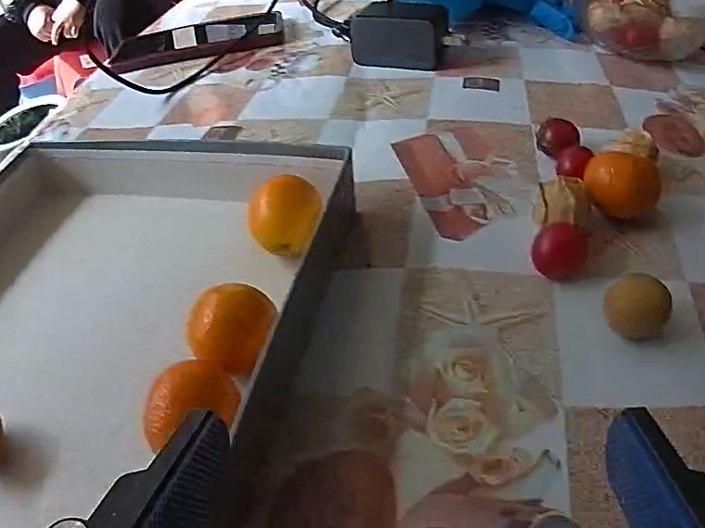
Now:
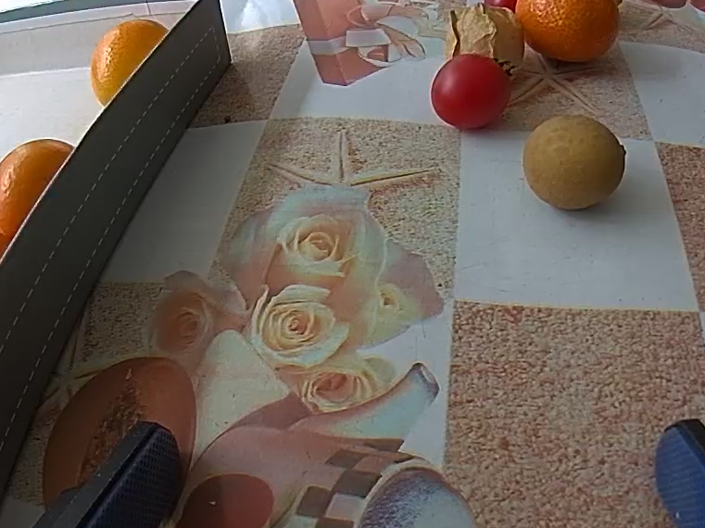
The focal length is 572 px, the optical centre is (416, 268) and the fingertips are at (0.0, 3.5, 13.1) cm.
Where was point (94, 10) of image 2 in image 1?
[229, 154]
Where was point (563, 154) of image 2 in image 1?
[631, 303]
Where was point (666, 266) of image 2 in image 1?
[700, 374]
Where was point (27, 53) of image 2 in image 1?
[155, 179]
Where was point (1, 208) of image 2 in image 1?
[203, 338]
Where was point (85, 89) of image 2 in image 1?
[235, 228]
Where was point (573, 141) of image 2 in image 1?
[638, 293]
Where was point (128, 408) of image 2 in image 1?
[339, 487]
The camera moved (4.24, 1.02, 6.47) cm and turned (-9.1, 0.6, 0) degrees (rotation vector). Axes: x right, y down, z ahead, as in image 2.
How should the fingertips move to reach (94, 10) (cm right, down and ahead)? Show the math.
In image 1: (229, 154)
Lens distortion: too large to triangulate
Depth ≈ 19.3 cm
Right of the camera ≈ -13.5 cm
Down from the camera ≈ -10.8 cm
Offset = (right, down, depth) − fingertips = (-13.5, -10.8, 19.3) − (0.0, 3.5, 13.1) = (-13.5, -14.3, 6.2) cm
Between the fingers? no
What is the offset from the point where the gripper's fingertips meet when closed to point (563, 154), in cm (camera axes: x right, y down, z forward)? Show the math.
In image 1: (631, 303)
Lens distortion: too large to triangulate
Depth ≈ 14.2 cm
Right of the camera ≈ 3.8 cm
Down from the camera ≈ -3.0 cm
Offset = (right, down, depth) − fingertips = (3.8, -3.0, 14.2) − (0.0, 3.5, 13.1) = (3.8, -6.5, 1.1) cm
Between the fingers? no
